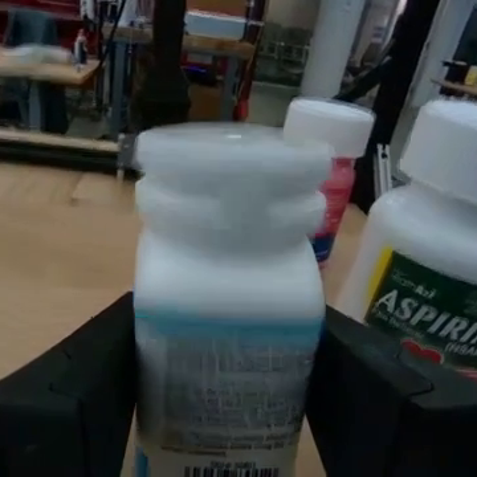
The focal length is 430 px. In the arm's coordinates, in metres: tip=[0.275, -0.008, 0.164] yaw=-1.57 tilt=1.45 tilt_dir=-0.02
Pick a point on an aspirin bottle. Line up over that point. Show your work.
Aspirin bottle: pixel (471, 259)
Where the gripper would land: (219, 317)
Offset right in the image ≈ 0.059 m
Offset up in the image ≈ 0.003 m
Image right, in the arm's axes = (cos(yaw), sin(yaw)) = (cos(-1.57), sin(-1.57)) = (0.001, -1.000)
Image up, in the arm's axes = (-sin(yaw), cos(yaw)) = (1.000, 0.001)
Move = offset right × image right + offset up × image up = 0.059 × (0.001, -1.000) + 0.003 × (1.000, 0.001) = (0.003, -0.059) m
New position = tip + move = (0.275, -0.008) + (0.003, -0.059) = (0.278, -0.067) m
Distance to move = √(0.003² + (-0.059)²) = 0.059 m
Lined up already (within 0.02 m)? 0.059 ≥ 0.02, so no
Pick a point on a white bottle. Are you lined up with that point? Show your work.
White bottle: pixel (227, 305)
Where the gripper would land: (219, 317)
Offset right in the image ≈ -0.005 m
Offset up in the image ≈ -0.028 m (measured parallel to the ground, though from here the point appears above the landing spot)
Image right, in the arm's axes = (cos(yaw), sin(yaw)) = (cos(-1.57), sin(-1.57)) = (0.001, -1.000)
Image up, in the arm's axes = (-sin(yaw), cos(yaw)) = (1.000, 0.001)
Move = offset right × image right + offset up × image up = -0.005 × (0.001, -1.000) + (-0.028) × (1.000, 0.001) = (-0.028, 0.005) m
New position = tip + move = (0.275, -0.008) + (-0.028, 0.005) = (0.247, -0.003) m
Distance to move = √((-0.028)² + 0.005²) = 0.028 m
Lined up (within 0.02 m)? 0.028 ≥ 0.02, so no
